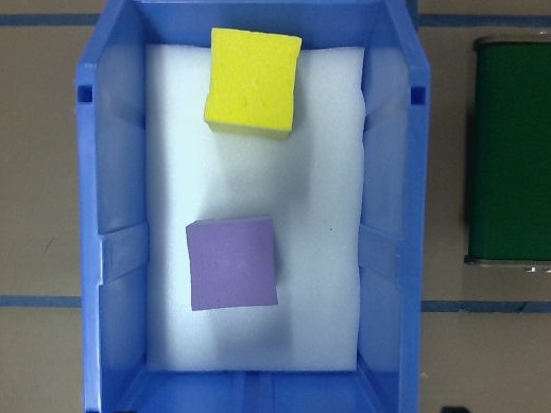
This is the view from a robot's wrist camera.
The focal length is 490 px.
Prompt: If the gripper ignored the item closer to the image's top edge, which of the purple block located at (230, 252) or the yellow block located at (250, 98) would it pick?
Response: the purple block

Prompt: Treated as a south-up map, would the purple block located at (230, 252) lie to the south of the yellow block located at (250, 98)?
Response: no

